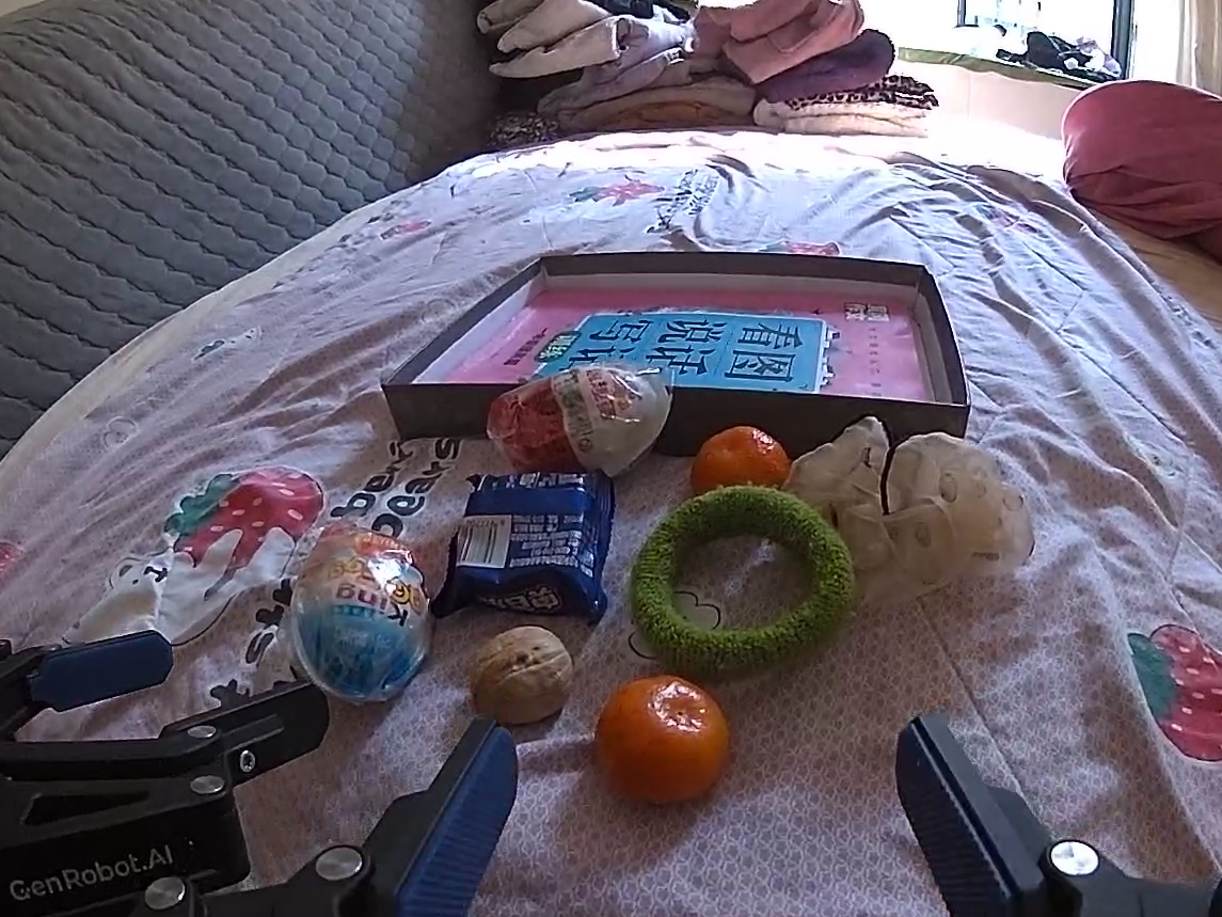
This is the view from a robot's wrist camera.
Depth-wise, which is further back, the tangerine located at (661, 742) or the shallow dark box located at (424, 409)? The shallow dark box.
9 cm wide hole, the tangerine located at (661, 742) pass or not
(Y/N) Y.
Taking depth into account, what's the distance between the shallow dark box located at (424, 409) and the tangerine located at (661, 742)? About 9.5 in.
